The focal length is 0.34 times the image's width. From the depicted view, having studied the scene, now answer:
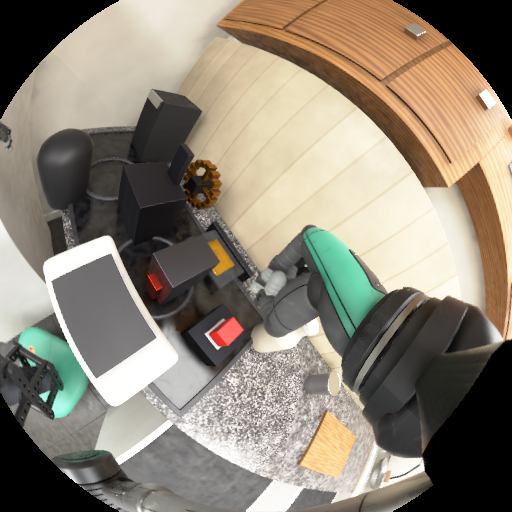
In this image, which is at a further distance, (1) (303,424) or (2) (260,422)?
(1) (303,424)

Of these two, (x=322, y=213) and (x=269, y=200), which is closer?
(x=322, y=213)

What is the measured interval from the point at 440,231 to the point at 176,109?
1.048 meters

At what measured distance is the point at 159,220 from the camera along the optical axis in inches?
17.55

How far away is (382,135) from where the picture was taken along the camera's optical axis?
0.339 metres

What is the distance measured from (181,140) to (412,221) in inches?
39.04

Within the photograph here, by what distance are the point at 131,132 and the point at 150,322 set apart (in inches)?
40.86

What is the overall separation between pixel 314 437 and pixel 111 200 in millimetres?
1269

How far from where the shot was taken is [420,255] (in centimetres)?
39.1

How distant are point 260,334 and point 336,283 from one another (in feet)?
1.691

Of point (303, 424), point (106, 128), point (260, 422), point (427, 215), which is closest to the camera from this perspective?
point (427, 215)

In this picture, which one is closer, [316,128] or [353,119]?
[353,119]

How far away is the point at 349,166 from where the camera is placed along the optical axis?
0.440 meters

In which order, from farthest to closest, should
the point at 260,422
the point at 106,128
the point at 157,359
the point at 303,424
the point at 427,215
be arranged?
the point at 106,128 > the point at 303,424 > the point at 260,422 > the point at 427,215 > the point at 157,359

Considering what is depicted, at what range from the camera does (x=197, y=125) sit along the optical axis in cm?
67.7

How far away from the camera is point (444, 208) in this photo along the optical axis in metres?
0.396

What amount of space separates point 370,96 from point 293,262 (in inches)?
23.54

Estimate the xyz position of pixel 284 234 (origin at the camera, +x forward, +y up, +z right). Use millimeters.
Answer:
(653, 81, 108)

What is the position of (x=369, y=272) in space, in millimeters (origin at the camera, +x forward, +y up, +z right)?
(83, -9, 64)

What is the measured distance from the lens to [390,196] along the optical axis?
1.312 ft

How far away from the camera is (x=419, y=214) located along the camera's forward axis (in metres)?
0.359

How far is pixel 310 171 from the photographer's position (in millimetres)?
514

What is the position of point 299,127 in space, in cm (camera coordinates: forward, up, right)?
(46.9, 43.6, 14.8)
